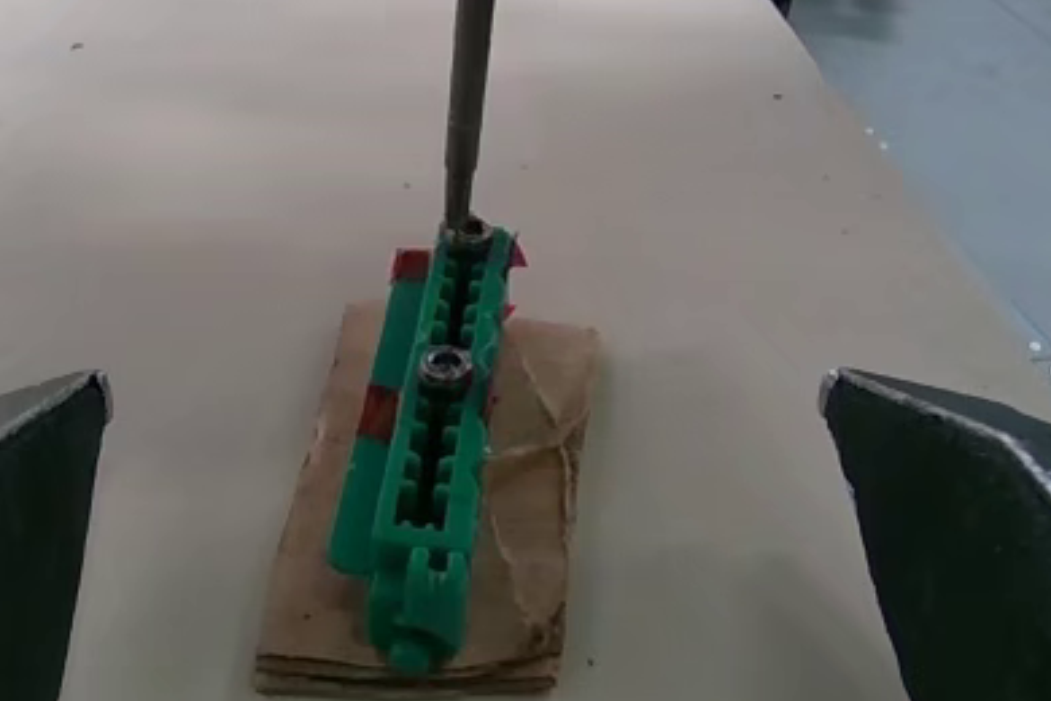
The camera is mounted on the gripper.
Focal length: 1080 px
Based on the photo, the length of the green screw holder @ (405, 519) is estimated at 4.3 cm.
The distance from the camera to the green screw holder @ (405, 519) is 9.4 cm.
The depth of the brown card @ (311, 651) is 9.5 cm.
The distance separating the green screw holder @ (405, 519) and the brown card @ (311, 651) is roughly 1.5 cm.
